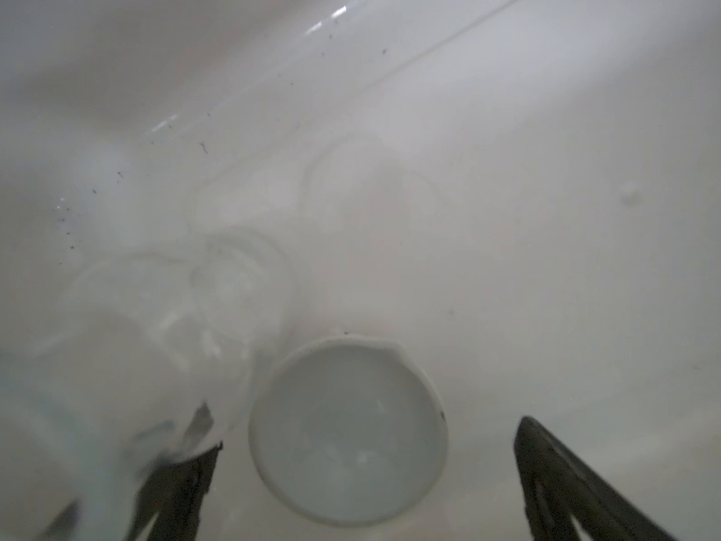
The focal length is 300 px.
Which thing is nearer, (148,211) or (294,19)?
(294,19)

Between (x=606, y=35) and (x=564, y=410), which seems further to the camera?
(x=564, y=410)

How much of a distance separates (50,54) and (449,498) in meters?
0.214

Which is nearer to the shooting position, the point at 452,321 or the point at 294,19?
the point at 294,19

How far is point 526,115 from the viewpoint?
0.310 feet

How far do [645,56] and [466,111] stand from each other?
5.5 cm

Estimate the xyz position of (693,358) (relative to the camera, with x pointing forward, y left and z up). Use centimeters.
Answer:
(11.0, -12.3, -3.0)

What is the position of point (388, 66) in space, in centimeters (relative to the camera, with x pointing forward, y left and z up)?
(9.3, -0.9, 6.0)

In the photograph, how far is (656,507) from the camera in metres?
0.131

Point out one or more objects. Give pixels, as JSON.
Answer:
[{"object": "small white dish", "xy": [348, 435]}]

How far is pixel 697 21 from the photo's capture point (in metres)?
0.086

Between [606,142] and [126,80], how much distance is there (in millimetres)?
159

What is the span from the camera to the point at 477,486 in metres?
0.129

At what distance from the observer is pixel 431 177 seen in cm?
10.1

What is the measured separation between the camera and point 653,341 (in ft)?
0.360

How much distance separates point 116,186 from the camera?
0.362 feet

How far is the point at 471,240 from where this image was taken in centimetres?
10.5

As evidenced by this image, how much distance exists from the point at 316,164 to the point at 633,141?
104 mm
